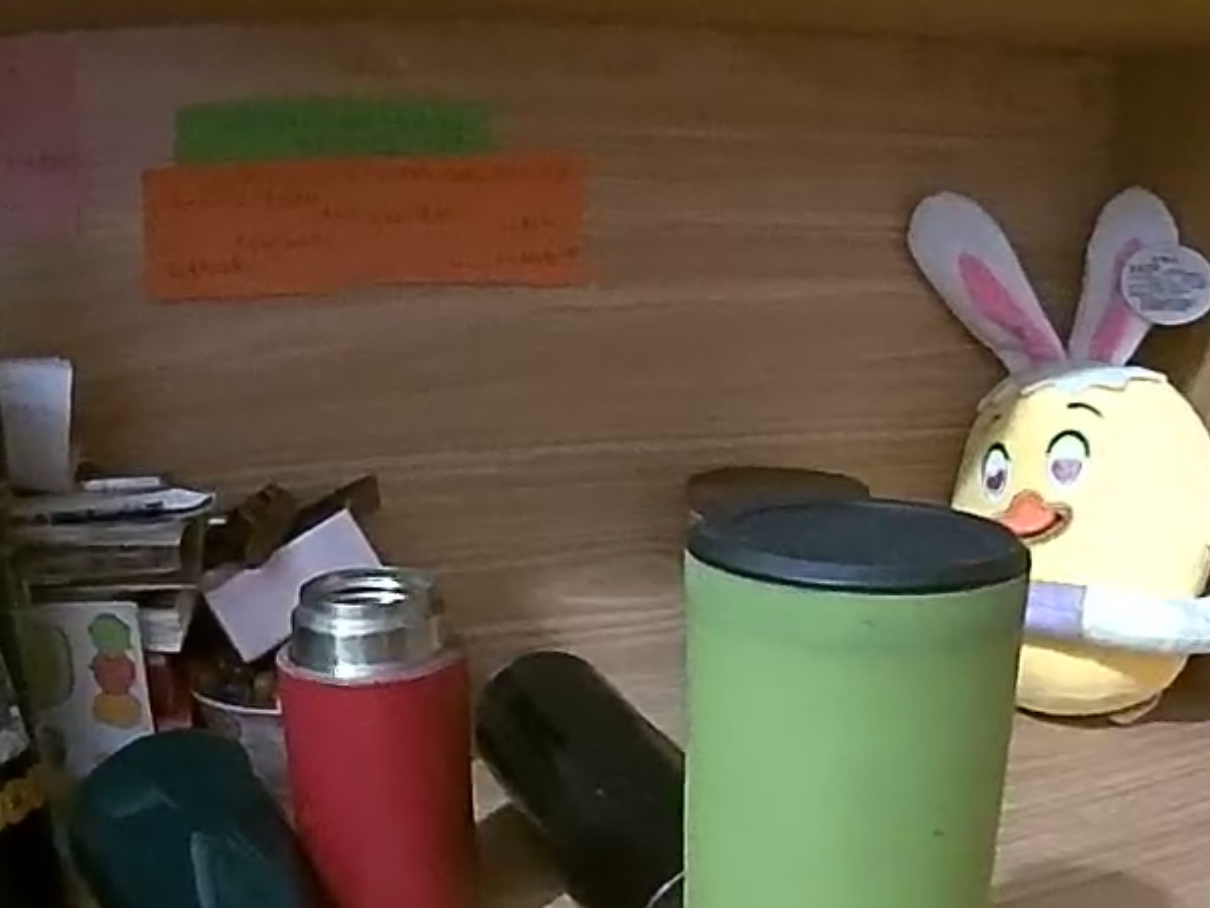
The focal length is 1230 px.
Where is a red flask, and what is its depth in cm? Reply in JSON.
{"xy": [381, 784], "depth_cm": 37.4}
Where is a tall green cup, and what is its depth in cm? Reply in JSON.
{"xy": [842, 894], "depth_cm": 22.0}
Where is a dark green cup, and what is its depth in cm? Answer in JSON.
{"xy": [211, 884], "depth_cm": 35.0}
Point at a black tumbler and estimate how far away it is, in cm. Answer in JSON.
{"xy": [601, 864], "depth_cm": 38.2}
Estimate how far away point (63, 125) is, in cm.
48.5
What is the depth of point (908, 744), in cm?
21.0
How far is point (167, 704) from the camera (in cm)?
47.1
